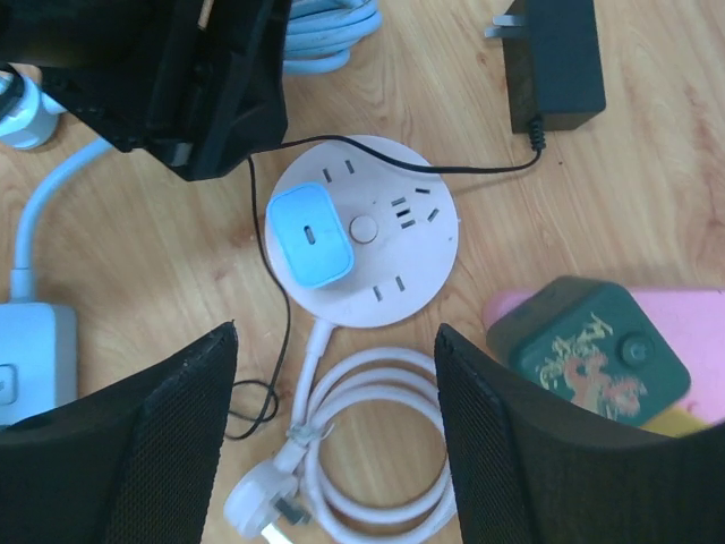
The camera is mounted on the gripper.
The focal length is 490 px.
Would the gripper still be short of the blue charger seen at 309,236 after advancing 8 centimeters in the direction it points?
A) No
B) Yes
A)
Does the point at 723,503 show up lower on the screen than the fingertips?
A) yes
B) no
A)
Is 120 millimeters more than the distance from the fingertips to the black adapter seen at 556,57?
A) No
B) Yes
A)
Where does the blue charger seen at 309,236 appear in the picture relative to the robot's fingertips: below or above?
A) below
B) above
B)
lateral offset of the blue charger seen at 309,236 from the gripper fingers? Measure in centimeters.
1.3 centimeters left.
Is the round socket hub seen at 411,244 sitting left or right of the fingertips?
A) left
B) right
B)
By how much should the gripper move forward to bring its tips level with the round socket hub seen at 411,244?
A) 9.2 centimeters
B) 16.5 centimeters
A)
